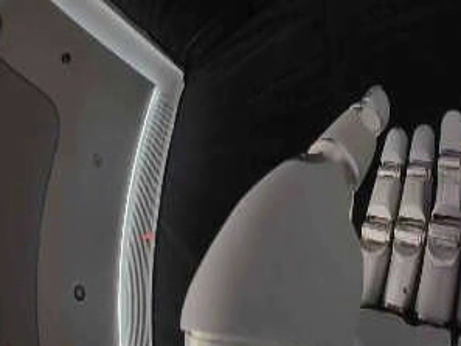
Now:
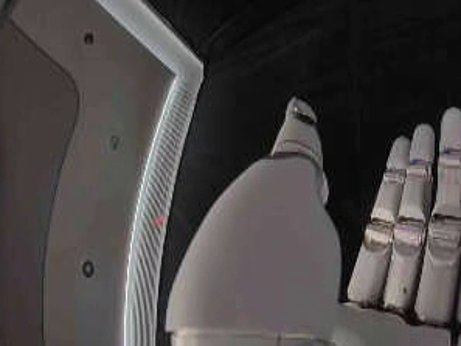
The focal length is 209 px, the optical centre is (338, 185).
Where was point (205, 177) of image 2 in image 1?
[190, 187]
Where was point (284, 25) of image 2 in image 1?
[262, 23]
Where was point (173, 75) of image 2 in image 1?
[152, 85]
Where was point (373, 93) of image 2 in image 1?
[354, 82]
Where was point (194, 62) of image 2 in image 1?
[173, 70]
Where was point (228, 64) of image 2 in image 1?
[208, 69]
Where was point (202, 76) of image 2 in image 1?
[182, 84]
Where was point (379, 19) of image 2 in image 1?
[357, 6]
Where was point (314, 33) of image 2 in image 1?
[292, 28]
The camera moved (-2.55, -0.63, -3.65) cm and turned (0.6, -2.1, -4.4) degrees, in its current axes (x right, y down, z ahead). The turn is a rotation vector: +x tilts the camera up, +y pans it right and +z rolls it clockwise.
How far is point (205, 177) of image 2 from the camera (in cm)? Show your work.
In image 1: (190, 187)
Lens distortion: too large to triangulate
Depth by eye ≈ 109.2 cm
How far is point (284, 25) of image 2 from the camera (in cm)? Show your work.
In image 1: (262, 23)
Lens distortion: too large to triangulate
Depth by eye ≈ 110.7 cm
